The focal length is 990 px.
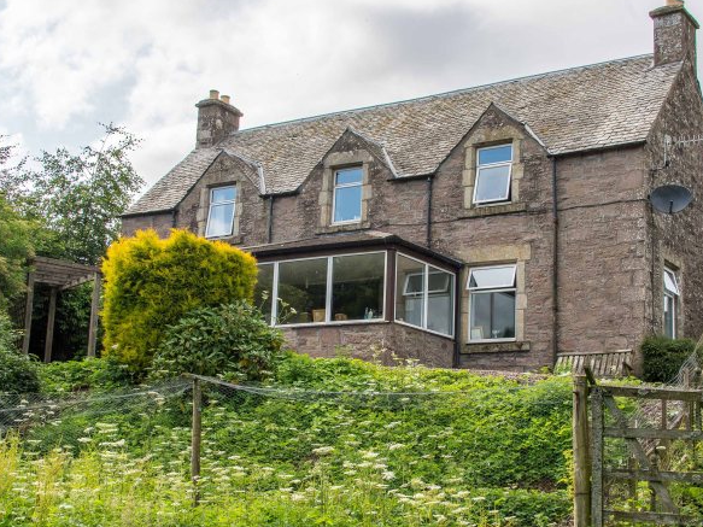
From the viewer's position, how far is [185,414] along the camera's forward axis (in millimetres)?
14620

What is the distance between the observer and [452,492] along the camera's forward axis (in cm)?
924

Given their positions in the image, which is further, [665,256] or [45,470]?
[665,256]

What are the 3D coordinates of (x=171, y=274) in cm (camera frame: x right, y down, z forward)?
(-312, 19, 1735)

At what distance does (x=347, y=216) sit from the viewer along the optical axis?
2556 centimetres

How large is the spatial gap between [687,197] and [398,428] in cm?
1005

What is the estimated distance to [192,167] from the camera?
3065cm

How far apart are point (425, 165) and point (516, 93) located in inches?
140

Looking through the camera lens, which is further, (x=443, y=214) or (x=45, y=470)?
(x=443, y=214)

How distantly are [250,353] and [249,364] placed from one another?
20 cm

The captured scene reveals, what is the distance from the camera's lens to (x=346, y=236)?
23.8m

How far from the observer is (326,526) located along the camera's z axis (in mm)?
7985

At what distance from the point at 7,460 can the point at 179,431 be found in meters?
4.71

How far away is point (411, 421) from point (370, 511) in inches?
191

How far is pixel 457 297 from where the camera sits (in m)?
22.8

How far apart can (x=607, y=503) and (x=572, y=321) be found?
13.1 m

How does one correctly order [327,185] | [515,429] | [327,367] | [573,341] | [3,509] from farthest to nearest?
[327,185] > [573,341] > [327,367] > [515,429] > [3,509]

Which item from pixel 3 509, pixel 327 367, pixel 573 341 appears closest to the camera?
pixel 3 509

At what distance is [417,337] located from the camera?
2108 cm

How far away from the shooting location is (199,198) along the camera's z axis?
28.3 meters

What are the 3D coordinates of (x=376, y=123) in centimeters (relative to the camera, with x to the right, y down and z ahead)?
(72, -393, 2780)

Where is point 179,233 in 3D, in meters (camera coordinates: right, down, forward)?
(-3.05, -0.53, 17.68)

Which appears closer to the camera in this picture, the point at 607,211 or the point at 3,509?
the point at 3,509
